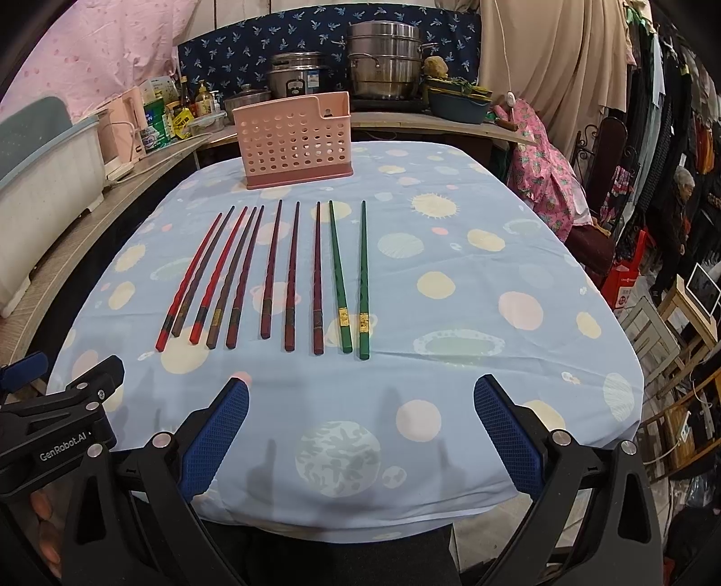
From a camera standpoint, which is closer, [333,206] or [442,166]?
[333,206]

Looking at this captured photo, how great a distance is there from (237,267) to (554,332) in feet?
1.057

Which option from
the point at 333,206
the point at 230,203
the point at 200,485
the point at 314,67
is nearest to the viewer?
the point at 200,485

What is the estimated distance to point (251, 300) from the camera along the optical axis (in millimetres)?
246

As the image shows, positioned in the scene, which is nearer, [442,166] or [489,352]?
[489,352]

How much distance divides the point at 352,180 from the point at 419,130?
494 millimetres

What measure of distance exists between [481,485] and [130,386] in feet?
0.941

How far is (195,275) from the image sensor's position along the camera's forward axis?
0.272 meters

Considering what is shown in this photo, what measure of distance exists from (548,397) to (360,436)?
14.2 centimetres

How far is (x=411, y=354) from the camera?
0.666 feet

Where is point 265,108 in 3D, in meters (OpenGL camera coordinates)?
(-0.146, 0.293, -0.329)

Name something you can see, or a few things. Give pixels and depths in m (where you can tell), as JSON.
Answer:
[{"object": "basin", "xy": [460, 108], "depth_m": 0.722}, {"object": "person", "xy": [676, 217]}, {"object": "pink perforated holder", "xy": [295, 140], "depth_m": 0.381}]

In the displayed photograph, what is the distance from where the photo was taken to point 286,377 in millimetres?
192

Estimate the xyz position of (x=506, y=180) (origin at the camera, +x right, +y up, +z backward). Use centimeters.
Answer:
(56.2, 47.5, -91.0)

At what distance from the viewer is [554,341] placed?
0.662 feet

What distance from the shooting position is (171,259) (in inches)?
11.78

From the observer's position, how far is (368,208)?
13.88 inches

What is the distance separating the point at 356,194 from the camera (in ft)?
1.252
